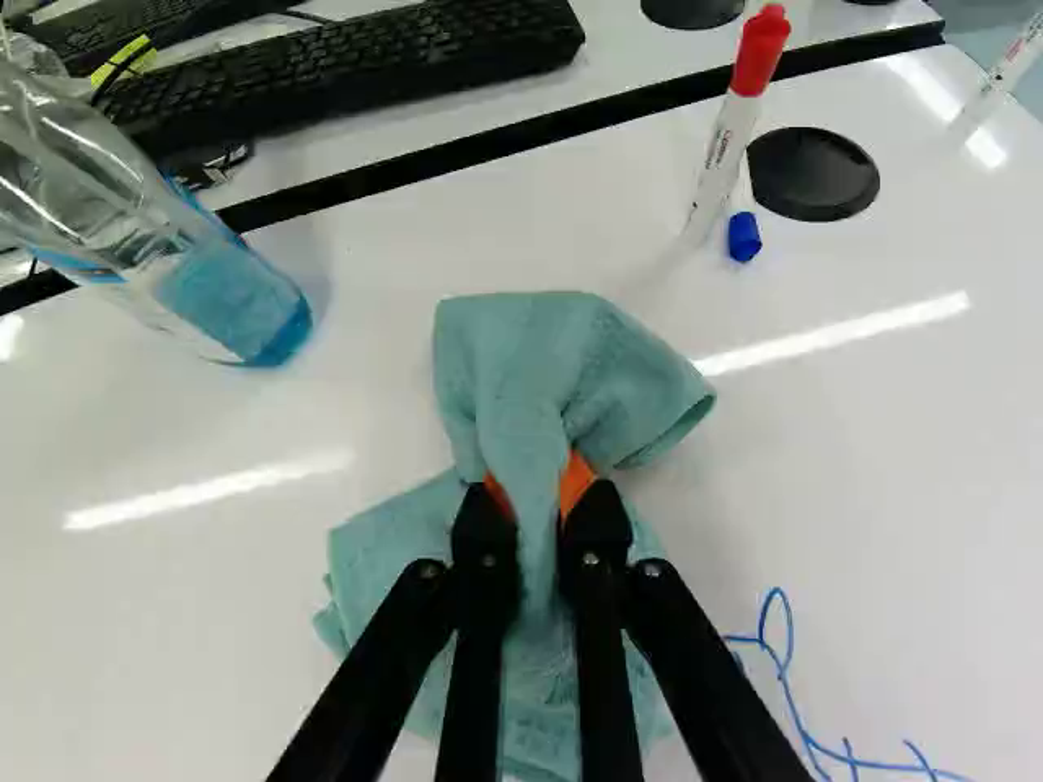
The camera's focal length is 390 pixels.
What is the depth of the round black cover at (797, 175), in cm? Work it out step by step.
Physical span ≈ 8.5 cm
Edges: (750, 175), (879, 175)
Span in the image = 879 − 750 = 129 px
Distance = focal length × physical span ÷ span in the image = 390 × 8.5 ÷ 129 = 25.7 cm
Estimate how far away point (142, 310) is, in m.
0.19
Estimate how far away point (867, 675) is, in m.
0.17
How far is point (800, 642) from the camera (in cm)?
17.3
